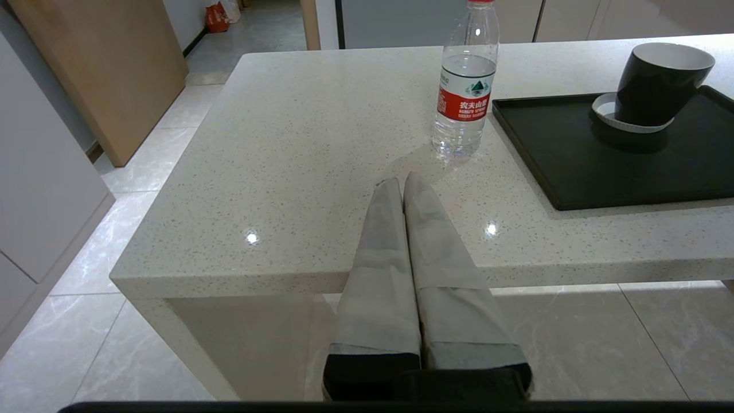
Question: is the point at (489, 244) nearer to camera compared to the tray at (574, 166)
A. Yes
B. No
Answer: A

